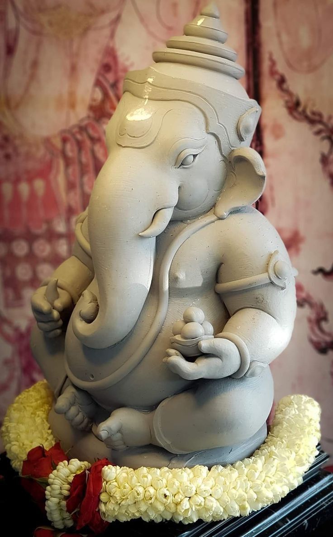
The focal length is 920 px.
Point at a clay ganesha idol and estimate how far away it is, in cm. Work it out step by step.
Pixel: (170, 275)
Edge pixels: (148, 465), (206, 8)
Size in pixels = sqrt((206 - 148)^2 + (465 - 8)^2) = 461 px
True size ≈ 39.0 cm
Distance = focal length * true size / size in pixels = 920 * 39.0 / 461 = 77.8 cm
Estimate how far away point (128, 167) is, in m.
0.749
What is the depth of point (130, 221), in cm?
74.4
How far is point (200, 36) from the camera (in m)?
0.784
